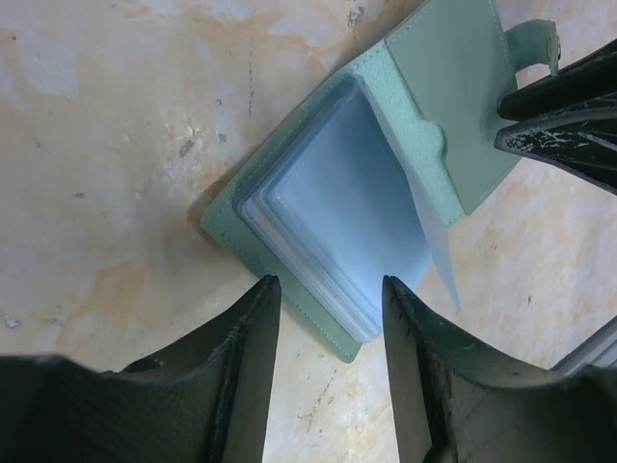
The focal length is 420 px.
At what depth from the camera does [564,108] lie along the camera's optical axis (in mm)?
163

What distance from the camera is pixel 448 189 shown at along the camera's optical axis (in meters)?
0.204

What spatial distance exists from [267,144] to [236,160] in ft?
0.044

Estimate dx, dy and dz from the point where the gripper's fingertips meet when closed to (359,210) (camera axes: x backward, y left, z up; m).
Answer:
(-0.020, -0.013, 0.028)

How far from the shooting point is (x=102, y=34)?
119mm

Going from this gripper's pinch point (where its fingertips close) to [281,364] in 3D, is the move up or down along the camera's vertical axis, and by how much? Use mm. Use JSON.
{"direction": "down", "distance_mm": 38}

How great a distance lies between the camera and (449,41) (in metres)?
0.175

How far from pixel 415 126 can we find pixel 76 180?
13.2 centimetres

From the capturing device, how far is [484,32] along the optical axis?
7.19 inches

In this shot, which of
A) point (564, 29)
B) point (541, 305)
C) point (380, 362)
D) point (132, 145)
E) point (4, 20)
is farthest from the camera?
point (541, 305)

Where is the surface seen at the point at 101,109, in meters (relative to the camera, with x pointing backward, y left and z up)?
(-0.123, 0.060, 0.035)

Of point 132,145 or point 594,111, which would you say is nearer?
point 132,145

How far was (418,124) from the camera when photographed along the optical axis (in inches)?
7.16

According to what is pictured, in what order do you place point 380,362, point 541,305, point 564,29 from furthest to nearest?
point 541,305 > point 564,29 > point 380,362

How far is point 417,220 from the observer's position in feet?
0.631

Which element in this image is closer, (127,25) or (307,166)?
(127,25)

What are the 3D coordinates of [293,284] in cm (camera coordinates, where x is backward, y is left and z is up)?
(-16.7, 0.6, -2.1)

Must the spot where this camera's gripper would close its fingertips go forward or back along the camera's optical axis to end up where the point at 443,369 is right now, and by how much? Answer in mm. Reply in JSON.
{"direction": "back", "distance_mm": 81}

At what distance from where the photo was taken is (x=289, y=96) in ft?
0.513

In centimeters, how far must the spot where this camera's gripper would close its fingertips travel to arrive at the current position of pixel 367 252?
3.3

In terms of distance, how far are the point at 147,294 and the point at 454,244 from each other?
16.7 cm

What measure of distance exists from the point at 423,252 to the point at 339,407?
8.9cm

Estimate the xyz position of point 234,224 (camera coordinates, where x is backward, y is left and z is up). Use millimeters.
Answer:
(-148, 26, 3)

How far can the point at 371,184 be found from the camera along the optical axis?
0.171m

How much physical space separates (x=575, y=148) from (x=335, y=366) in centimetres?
14.7

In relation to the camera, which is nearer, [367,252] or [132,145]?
[132,145]

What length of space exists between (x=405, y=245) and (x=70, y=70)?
0.141 meters
